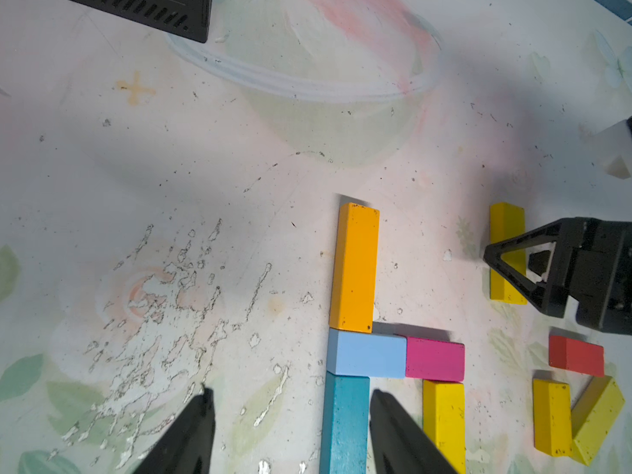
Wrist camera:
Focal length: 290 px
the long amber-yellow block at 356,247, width Just about 3.2 cm.
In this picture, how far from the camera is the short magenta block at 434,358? Roughly 23.0 cm from the viewpoint.
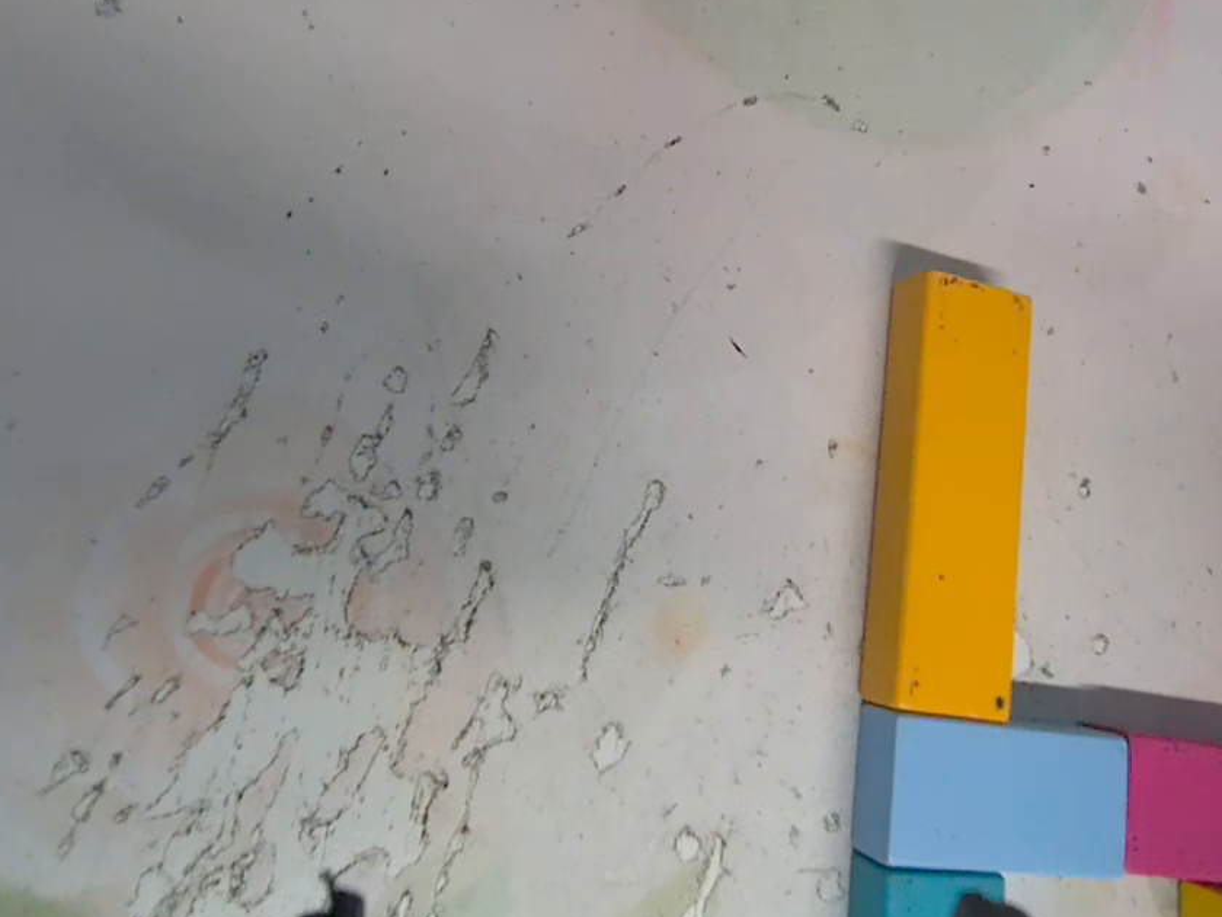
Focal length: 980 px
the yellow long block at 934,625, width Just about 3.2 cm.
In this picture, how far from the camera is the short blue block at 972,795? Roughly 20.5 cm from the viewpoint.
